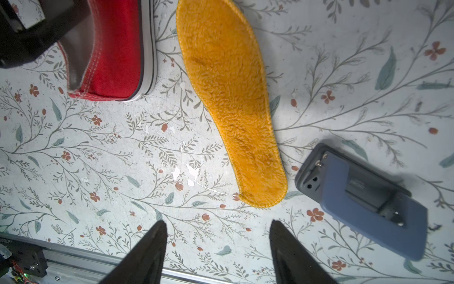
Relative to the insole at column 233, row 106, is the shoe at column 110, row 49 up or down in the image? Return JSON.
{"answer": "up"}
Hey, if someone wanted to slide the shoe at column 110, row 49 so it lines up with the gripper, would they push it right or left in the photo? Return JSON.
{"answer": "right"}
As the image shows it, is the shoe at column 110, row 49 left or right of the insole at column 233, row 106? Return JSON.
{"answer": "left"}
